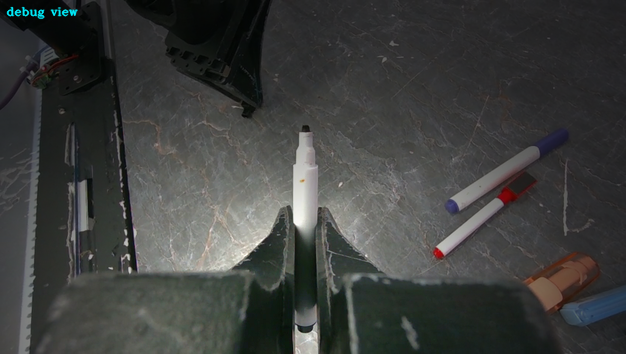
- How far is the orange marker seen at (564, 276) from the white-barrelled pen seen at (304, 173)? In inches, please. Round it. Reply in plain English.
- They're about 9 inches apart.
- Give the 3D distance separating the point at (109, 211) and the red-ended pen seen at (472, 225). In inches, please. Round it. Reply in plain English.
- approx 15 inches
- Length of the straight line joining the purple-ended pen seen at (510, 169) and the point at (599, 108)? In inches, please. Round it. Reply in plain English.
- About 4 inches.
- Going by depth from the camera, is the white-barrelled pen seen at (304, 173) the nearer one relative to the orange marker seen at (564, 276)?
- yes
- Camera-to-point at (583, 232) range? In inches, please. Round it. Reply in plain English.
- Close to 10 inches.
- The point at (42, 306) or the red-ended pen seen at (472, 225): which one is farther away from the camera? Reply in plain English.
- The point at (42, 306), I'd say.
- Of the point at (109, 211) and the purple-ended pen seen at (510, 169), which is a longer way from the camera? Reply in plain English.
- The point at (109, 211) is further.
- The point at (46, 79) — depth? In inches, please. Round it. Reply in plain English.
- Looks like 19 inches.
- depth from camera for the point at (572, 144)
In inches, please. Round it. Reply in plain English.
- Roughly 11 inches.
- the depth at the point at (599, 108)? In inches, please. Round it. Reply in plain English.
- About 11 inches.
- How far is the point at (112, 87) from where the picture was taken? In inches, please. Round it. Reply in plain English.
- Looks like 18 inches.
